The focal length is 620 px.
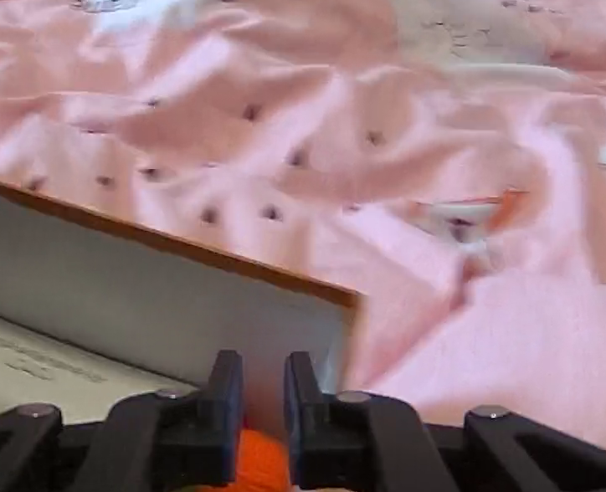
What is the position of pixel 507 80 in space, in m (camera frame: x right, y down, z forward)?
(0.218, -0.172, 0.625)

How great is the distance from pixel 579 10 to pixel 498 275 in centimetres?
61.5

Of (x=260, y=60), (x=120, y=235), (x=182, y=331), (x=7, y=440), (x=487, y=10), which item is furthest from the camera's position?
(x=487, y=10)

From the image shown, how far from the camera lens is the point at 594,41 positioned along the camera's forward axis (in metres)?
0.71

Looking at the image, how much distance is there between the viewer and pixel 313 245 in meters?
0.37

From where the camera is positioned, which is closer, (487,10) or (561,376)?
(561,376)

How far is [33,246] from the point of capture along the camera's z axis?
0.25 m

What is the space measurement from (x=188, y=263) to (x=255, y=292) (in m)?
0.03

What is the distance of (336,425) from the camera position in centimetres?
9.8

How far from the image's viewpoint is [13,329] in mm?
286

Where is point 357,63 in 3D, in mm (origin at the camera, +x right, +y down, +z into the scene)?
(52, -168, 563)

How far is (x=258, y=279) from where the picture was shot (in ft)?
0.78

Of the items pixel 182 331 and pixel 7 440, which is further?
pixel 182 331

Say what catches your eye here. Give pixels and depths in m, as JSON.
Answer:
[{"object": "pink bedspread", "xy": [444, 115], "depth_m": 0.508}]

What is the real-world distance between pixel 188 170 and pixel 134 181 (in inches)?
1.77

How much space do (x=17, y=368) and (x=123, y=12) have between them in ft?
1.24

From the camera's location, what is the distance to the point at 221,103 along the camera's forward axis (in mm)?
451

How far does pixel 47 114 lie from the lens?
0.42 metres
